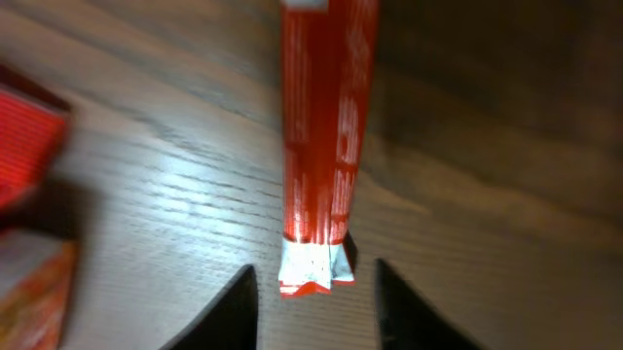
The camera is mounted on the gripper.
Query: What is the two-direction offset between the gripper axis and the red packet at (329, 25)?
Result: The end effector points straight at the red packet at (329, 25) after shifting 0.2 inches right and 2.8 inches up.
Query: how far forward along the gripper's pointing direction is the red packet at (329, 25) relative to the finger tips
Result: For the fingertips to be even with the red packet at (329, 25), the arm must advance 1.3 inches.
